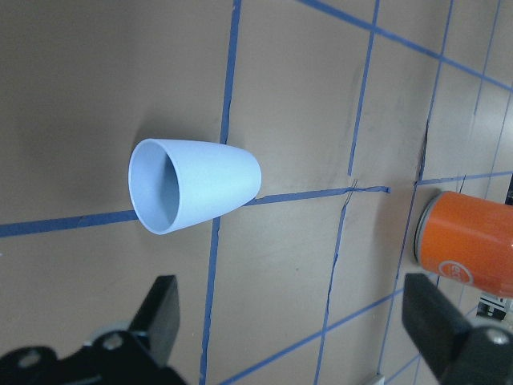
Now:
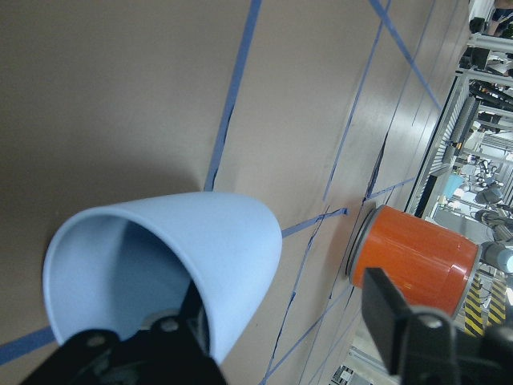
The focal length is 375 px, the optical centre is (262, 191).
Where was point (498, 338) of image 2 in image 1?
on the gripper
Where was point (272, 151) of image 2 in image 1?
[273, 130]
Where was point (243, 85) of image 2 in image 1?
[236, 87]
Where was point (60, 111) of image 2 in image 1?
[130, 104]
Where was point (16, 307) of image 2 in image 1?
[119, 194]
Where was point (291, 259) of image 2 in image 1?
[323, 220]
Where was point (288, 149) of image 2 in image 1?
[290, 129]
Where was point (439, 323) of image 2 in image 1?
on the gripper
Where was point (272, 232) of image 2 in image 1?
[243, 160]
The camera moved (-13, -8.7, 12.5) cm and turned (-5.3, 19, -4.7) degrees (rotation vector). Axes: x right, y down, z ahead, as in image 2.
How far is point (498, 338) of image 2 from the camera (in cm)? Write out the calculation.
Same point in image 1: it moves with the camera, so can't triangulate
Estimated depth ≈ 9.6 cm
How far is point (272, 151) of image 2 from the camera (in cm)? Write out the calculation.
Same point in image 1: (273, 130)
Lens distortion: small
Corrected for the turn = (273, 130) rotated by (5.3, -19, 4.7) degrees = (151, 86)
Shift in x = 151 − 272 = -121 px
Pixels from centre = 151 − 262 = -111 px
Depth = (focal length × move right − pixels from centre × move ahead) / shift = (375 × (-13) − (-111) × 12.5) / (-121) = (-4875 − (-1387.5)) / (-121) = -3487.5 / (-121) = 28.8 cm
